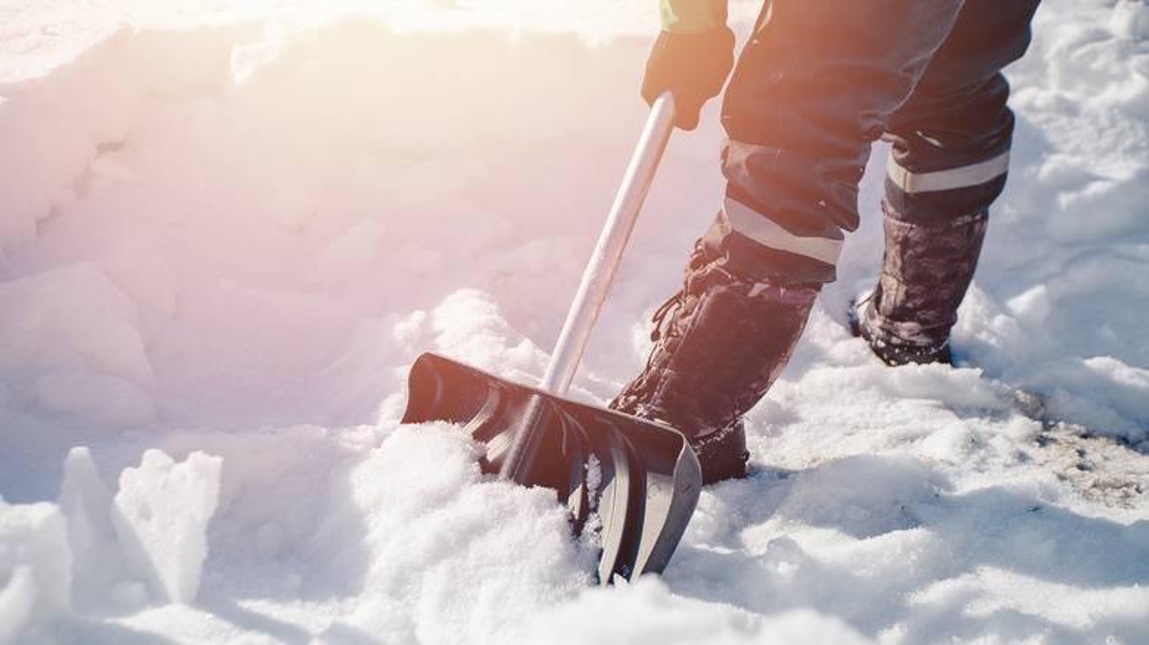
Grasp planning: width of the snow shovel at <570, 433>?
36.3 centimeters.
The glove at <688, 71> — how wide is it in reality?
12.3 centimeters.
